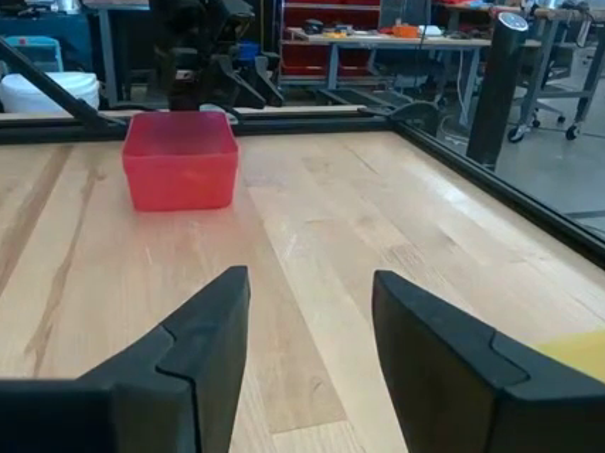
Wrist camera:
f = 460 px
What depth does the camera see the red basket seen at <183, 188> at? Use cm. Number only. 50.3
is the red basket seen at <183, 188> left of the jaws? Yes
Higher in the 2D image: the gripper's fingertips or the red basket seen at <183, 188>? The red basket seen at <183, 188>
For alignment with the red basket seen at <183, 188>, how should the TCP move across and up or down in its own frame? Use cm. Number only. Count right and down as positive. [-10.6, 10.4]
